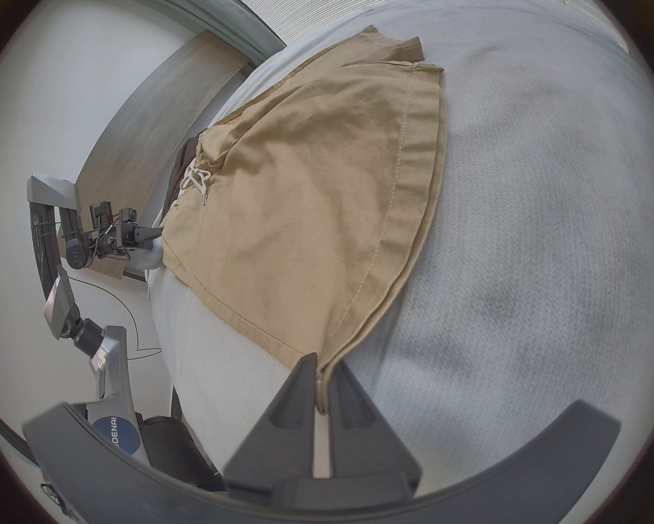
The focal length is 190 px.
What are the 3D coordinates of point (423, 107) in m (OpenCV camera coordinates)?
(0.060, -0.093, 0.086)

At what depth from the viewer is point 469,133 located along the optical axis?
75 millimetres

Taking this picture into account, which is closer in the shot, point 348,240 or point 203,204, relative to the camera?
point 348,240

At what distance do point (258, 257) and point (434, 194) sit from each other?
0.431ft

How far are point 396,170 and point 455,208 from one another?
0.131 ft

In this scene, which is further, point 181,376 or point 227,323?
point 181,376

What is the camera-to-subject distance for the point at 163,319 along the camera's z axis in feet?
0.925

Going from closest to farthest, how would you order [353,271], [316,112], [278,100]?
[353,271]
[316,112]
[278,100]

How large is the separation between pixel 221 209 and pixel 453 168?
0.249 m

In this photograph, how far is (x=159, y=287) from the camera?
36.0 cm

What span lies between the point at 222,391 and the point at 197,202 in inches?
12.94

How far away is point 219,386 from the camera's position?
128 millimetres

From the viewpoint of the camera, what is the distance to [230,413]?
11.3 centimetres

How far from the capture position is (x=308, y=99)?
0.454 ft

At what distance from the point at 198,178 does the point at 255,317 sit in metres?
0.353

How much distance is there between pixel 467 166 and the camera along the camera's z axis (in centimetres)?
7.4

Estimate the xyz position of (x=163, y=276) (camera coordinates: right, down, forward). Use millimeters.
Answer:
(-389, 37, 354)

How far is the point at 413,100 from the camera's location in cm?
8.8

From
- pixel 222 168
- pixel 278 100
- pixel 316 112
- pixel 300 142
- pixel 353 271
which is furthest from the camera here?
pixel 222 168

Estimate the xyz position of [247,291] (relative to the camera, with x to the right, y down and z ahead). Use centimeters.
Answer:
(-6.6, 2.5, 14.6)

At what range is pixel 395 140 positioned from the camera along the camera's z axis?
0.098 meters

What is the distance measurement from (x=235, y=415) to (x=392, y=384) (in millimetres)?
126

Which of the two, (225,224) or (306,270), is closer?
(306,270)
